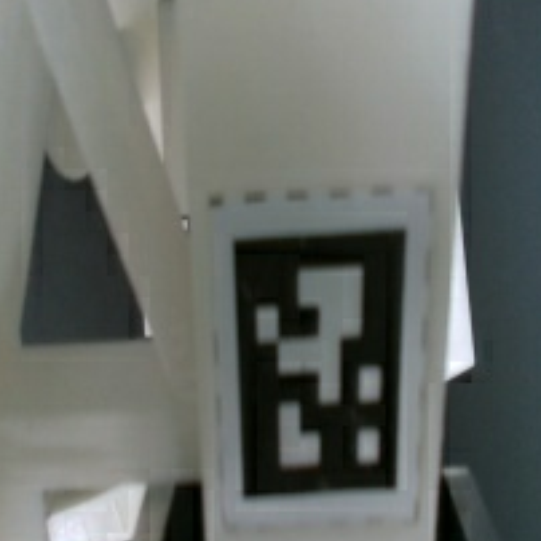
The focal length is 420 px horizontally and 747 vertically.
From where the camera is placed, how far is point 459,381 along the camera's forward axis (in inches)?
9.59

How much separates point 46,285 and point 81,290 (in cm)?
1.8

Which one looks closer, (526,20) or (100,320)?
(526,20)

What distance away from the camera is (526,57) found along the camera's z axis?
20.2cm

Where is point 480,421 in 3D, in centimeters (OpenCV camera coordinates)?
(12.5, 5.1, 25.0)

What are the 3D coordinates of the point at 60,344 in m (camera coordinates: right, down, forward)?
(-0.115, 0.023, 0.237)

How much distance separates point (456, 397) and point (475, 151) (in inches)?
3.27

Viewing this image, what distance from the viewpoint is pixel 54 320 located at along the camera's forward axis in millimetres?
233

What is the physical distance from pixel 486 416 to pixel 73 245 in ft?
0.783

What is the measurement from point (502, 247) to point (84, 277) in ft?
0.731

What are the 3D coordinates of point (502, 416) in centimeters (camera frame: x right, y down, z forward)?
(13.8, 4.9, 24.9)

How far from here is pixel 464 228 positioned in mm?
225

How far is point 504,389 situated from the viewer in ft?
0.803

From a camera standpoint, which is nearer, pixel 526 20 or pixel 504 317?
pixel 526 20

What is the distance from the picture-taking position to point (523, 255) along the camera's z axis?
0.225 m

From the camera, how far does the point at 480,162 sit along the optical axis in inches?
8.41

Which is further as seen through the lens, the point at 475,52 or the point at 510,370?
the point at 510,370

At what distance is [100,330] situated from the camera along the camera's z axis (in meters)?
0.235

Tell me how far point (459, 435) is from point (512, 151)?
0.324ft

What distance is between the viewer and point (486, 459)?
25.6cm

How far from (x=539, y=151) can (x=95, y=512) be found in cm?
25.3
